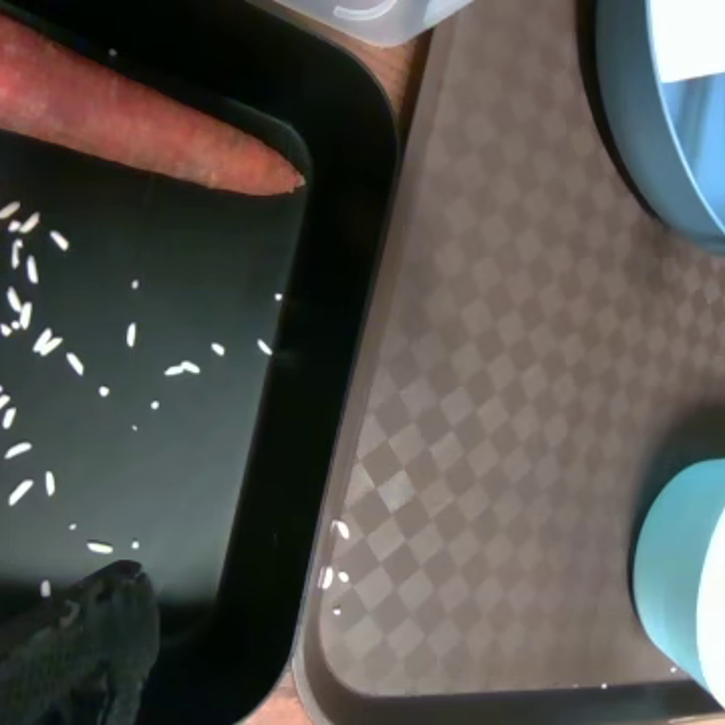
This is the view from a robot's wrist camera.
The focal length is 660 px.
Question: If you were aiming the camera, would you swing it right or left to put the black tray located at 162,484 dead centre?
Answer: left

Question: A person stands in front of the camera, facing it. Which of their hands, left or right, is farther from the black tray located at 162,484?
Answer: left

